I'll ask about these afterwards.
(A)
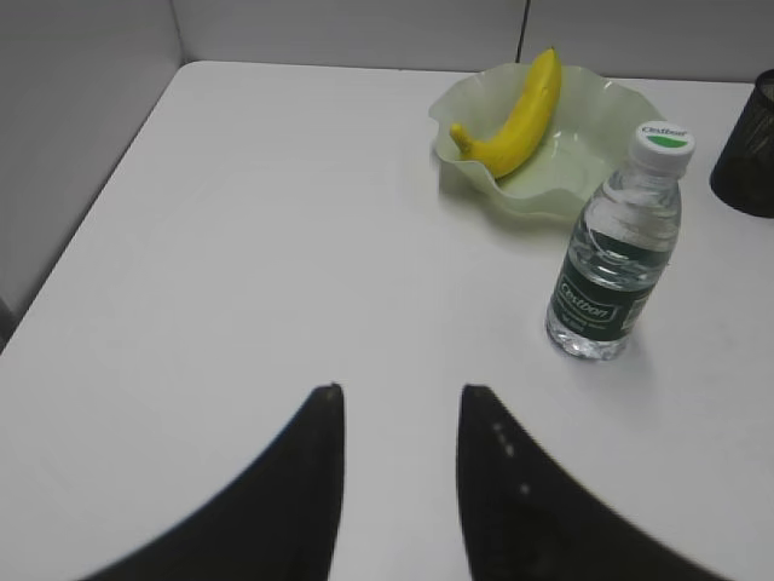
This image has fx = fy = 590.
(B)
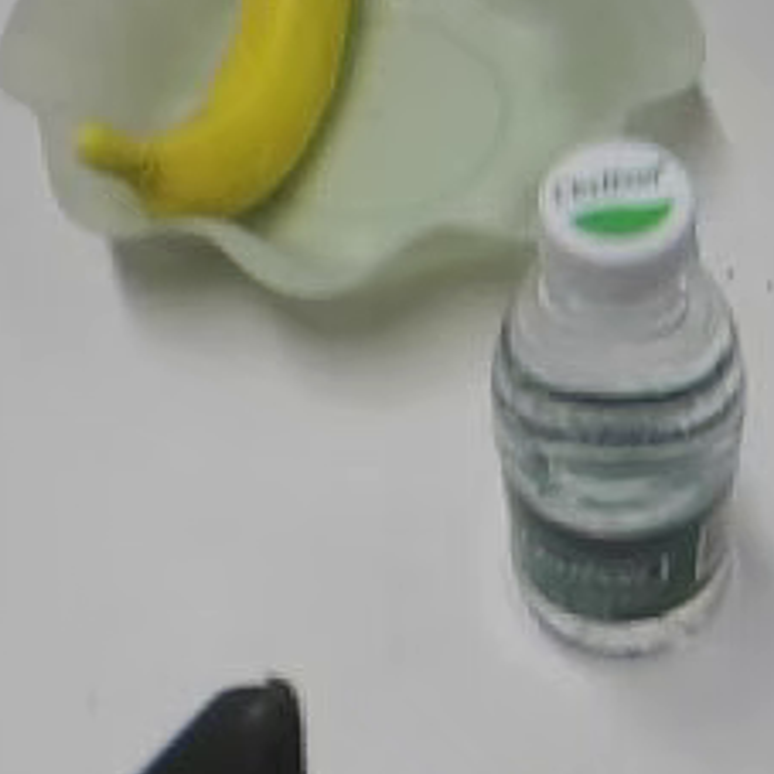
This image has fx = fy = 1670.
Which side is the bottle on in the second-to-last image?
Right

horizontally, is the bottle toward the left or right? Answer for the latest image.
Right

